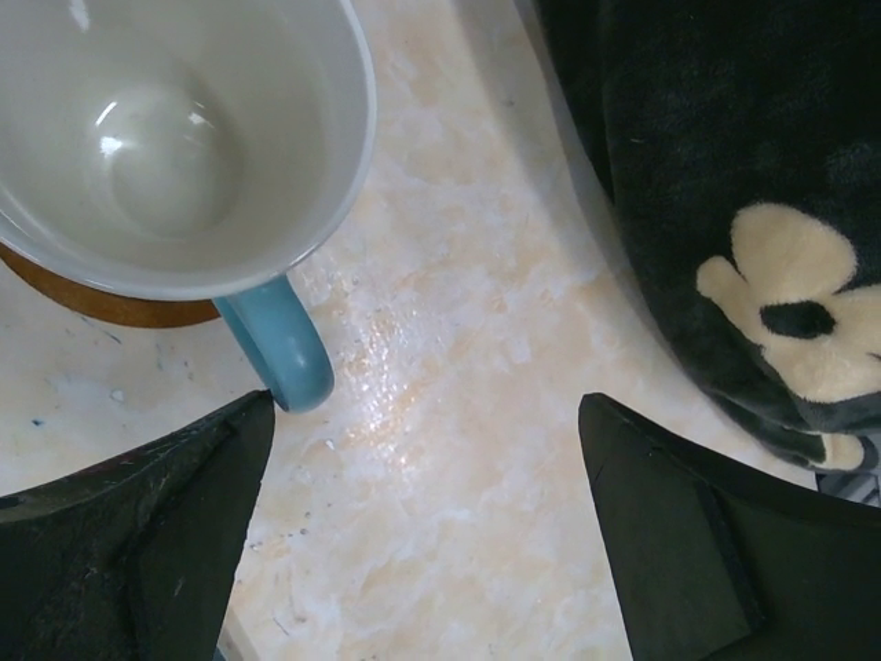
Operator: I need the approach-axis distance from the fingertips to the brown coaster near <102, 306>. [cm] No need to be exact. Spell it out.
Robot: Five centimetres.
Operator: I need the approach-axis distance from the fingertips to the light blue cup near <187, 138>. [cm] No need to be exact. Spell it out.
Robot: Ten centimetres.
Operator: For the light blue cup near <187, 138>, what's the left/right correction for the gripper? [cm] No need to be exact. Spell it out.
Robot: Nine centimetres to the left.
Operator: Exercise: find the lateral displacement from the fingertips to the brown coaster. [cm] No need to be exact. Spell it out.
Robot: Eleven centimetres to the left.
